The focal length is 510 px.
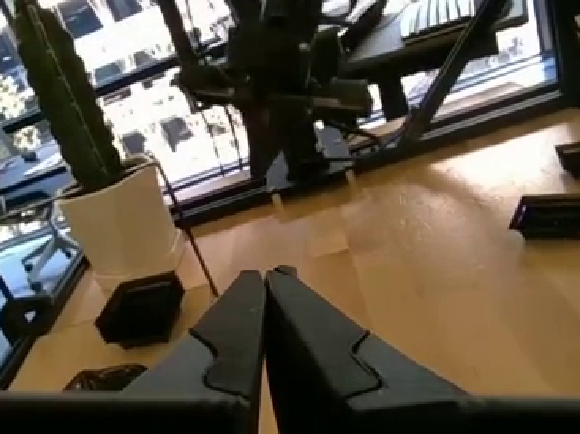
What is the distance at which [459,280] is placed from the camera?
18.48 inches

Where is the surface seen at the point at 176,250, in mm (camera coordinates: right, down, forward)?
(-150, 43, 656)

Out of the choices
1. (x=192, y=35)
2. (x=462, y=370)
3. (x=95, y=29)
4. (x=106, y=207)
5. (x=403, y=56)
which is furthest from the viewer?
(x=95, y=29)

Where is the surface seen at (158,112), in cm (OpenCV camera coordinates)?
(-85.0, -67.4, 320.4)

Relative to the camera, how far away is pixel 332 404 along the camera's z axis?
6.2 centimetres

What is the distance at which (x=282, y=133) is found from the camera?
50.2cm

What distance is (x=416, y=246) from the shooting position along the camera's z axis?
21.02 inches

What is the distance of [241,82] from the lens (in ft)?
1.615

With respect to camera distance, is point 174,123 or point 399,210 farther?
point 174,123

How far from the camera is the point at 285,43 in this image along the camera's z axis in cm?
47.1

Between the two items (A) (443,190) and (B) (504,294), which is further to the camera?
(A) (443,190)

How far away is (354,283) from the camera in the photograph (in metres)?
0.512

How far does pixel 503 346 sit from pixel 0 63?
343.9 centimetres

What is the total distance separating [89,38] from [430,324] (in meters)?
3.172

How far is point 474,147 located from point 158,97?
2.775 metres

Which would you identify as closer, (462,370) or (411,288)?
(462,370)

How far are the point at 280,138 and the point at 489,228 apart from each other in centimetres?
22.1

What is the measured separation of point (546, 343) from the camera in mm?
381

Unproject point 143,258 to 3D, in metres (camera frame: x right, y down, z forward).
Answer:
(-0.183, 0.051, 0.620)

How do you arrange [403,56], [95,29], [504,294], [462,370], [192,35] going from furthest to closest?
1. [95,29]
2. [192,35]
3. [403,56]
4. [504,294]
5. [462,370]

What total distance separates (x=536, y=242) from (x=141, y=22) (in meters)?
2.999

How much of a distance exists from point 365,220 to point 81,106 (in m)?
0.366

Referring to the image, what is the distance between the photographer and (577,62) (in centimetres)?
67.5
